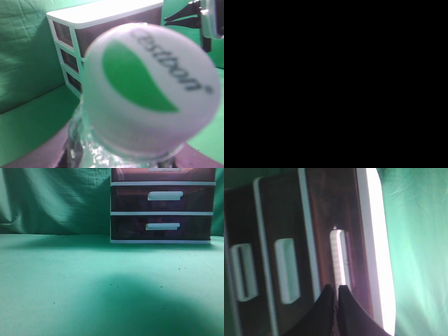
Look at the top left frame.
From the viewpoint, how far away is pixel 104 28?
482 millimetres

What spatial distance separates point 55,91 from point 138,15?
0.437 m

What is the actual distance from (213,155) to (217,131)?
0.084 metres

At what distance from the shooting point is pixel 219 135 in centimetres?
46.3

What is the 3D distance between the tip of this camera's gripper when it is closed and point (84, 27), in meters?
0.372

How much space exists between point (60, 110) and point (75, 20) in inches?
12.35

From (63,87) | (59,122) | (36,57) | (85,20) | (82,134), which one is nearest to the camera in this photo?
(82,134)

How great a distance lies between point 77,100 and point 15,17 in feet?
1.116

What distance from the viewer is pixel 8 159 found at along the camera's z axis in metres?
0.456

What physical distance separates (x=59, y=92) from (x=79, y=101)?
4.44 inches

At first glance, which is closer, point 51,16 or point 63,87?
point 51,16

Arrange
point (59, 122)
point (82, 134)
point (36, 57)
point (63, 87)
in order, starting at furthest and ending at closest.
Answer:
1. point (63, 87)
2. point (36, 57)
3. point (59, 122)
4. point (82, 134)

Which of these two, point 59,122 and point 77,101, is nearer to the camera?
point 59,122

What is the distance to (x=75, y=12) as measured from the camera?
1.822 feet

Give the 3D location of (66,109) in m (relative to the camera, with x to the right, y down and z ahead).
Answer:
(-0.160, 0.109, 0.608)

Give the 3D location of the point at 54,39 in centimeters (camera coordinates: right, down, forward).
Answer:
(-21.0, -14.0, 62.8)

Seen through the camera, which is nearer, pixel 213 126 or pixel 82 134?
pixel 82 134

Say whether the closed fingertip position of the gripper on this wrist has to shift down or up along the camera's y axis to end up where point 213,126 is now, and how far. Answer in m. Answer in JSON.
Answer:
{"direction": "down", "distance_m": 0.105}

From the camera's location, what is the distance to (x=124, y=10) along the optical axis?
1.710 ft

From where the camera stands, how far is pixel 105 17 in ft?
1.541

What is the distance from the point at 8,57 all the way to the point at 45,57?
121 mm

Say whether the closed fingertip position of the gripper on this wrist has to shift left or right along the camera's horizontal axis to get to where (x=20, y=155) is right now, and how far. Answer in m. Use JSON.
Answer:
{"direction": "left", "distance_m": 0.246}

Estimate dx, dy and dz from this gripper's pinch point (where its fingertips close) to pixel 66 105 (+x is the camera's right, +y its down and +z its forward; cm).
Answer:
(-16.8, 6.8, 50.5)

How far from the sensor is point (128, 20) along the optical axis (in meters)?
0.522

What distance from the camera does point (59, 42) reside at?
0.606m

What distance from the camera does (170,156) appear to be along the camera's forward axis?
0.222ft

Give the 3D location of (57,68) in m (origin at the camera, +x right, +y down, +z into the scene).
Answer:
(-0.222, -0.038, 0.702)
